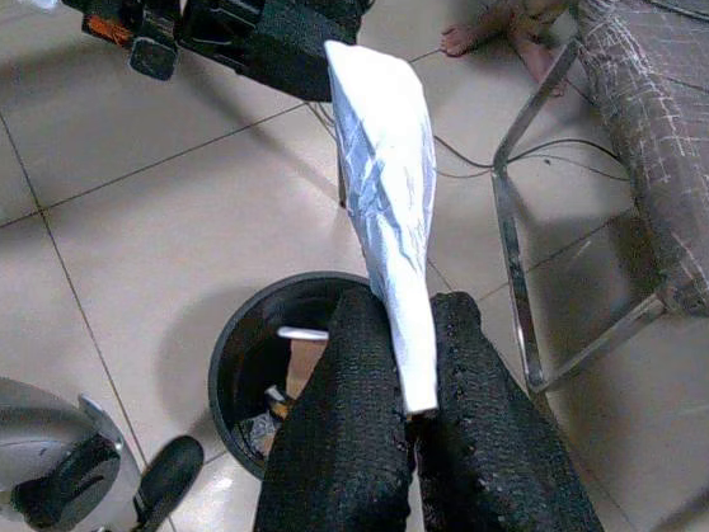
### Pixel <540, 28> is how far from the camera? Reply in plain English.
From where the picture was taken, pixel <540, 28> is about 1.023 m away.

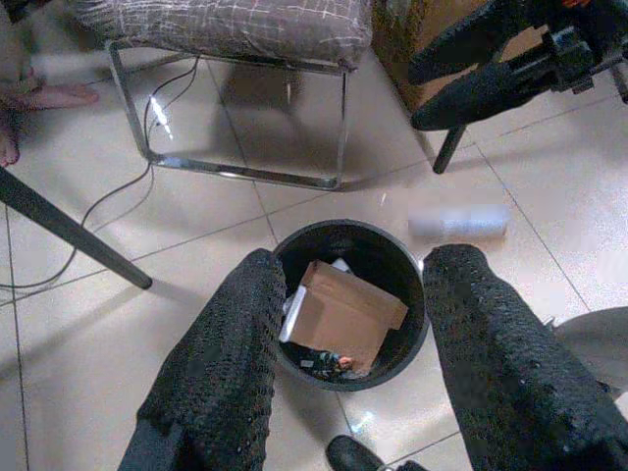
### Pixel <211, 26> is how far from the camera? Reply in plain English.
From where the picture was taken, pixel <211, 26> is about 0.569 m away.

